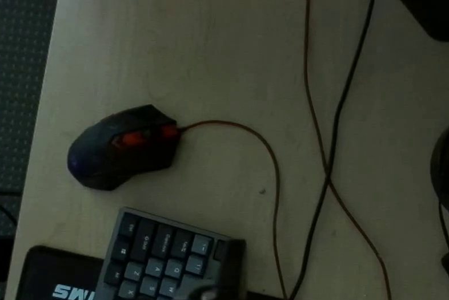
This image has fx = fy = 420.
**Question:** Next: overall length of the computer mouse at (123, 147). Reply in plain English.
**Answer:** The length of the computer mouse at (123, 147) is about 0.116 m.

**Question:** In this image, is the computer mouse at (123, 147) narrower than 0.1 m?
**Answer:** yes

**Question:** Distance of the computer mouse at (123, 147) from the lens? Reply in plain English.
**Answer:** The range from the camera to the computer mouse at (123, 147) is 0.406 m.

